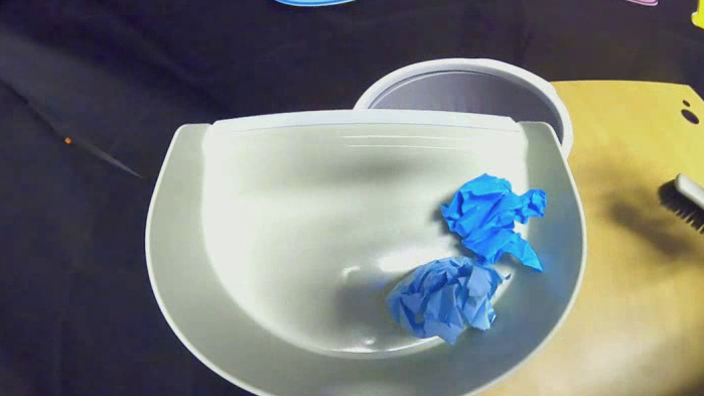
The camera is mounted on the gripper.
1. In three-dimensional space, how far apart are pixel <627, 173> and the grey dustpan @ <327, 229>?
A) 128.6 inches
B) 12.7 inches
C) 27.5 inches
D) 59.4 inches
B
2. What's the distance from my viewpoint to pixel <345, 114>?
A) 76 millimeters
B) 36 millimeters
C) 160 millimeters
C
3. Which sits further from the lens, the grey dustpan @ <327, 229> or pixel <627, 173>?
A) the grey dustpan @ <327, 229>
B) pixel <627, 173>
B
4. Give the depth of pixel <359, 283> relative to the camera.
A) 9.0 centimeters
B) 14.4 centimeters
B
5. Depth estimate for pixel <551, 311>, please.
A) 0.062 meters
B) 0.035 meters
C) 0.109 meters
C
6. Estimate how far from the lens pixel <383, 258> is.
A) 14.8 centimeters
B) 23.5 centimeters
A
